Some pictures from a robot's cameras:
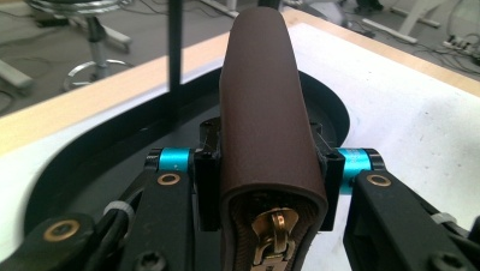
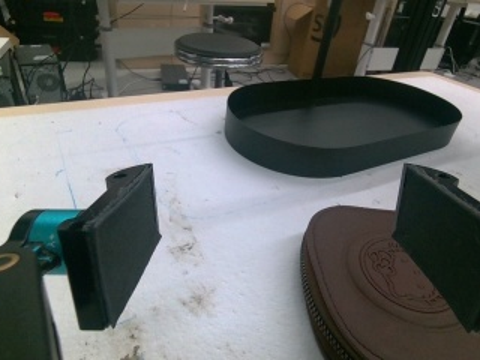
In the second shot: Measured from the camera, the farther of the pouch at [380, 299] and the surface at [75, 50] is the surface at [75, 50].
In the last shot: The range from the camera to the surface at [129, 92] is 2025 mm.
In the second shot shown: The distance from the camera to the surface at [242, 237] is 214 mm.
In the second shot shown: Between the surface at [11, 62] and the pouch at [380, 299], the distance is 1613 mm.
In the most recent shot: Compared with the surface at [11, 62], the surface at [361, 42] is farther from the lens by 1060 mm.
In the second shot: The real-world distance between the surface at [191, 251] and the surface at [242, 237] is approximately 35 mm.
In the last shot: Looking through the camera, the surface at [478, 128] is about 422 mm away.
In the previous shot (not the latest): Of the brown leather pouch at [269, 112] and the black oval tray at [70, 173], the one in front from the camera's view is the brown leather pouch.
